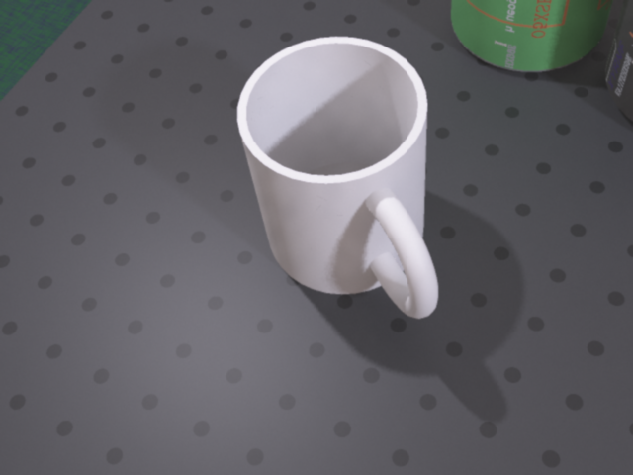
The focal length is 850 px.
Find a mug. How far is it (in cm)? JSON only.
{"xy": [341, 133], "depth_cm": 36.0}
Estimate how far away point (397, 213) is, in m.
0.28
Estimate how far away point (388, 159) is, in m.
0.28
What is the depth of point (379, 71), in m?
0.32
